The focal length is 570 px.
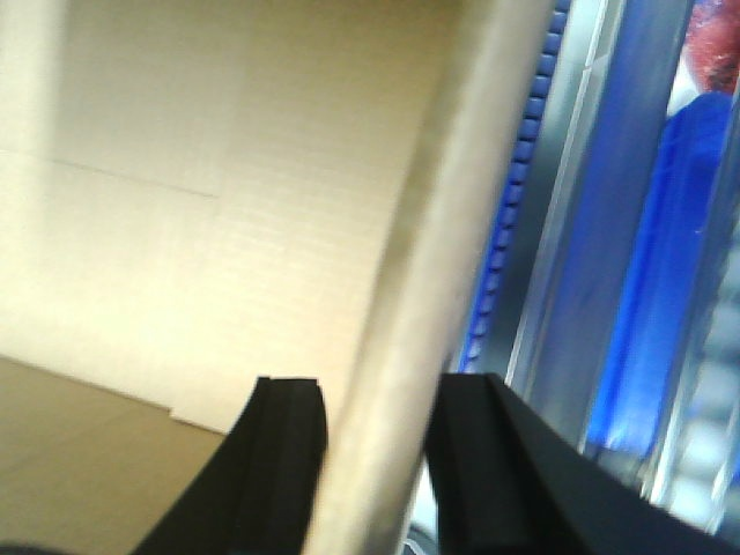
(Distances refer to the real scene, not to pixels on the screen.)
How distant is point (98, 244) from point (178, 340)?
0.072 m

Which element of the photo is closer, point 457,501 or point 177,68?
point 457,501

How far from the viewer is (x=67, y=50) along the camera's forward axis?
327 mm

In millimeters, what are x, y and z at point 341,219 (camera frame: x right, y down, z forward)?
(-14, -21, 300)

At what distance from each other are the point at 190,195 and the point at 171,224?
1.9 centimetres

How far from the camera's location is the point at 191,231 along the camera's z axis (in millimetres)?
317

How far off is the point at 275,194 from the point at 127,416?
0.143 metres

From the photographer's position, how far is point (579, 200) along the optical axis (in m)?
0.320

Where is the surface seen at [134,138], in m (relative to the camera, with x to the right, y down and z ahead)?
(-0.131, -0.068, 0.321)

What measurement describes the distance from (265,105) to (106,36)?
10.1cm

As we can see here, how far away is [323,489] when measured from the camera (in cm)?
8.5

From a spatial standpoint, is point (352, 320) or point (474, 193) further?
point (352, 320)

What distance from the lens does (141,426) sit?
302mm

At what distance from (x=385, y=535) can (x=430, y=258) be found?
1.66 inches

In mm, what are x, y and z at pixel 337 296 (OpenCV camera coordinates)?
(-17, 20, 301)

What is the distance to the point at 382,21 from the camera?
11.86 inches

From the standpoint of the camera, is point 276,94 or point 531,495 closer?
point 531,495

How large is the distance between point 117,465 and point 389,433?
0.221m

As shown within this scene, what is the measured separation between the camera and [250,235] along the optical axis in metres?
0.309

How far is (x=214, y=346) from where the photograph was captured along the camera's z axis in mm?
314

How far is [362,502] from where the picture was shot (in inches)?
3.22
